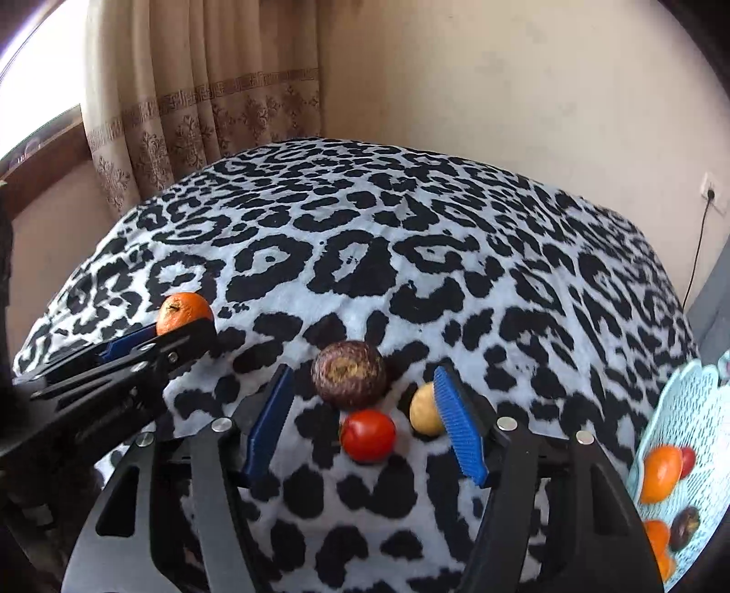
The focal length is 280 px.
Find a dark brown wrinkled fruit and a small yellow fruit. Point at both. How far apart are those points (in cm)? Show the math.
Dark brown wrinkled fruit: pixel (349, 374), depth ≈ 14.2 cm
Small yellow fruit: pixel (422, 410), depth ≈ 13.0 cm
Gap across the image ≈ 4.0 cm
Depth gap = 14.2 − 13.0 = 1.2 cm
Straight-line distance = √(gap across the image² + depth gap²) = √(4.0² + 1.2²) = 4.2 cm
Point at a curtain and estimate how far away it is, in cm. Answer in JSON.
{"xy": [205, 91], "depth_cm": 49.4}
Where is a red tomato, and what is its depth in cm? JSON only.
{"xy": [367, 436], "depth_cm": 12.0}
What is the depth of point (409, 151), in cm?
38.6
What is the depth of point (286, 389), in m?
0.104
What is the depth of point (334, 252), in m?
0.229
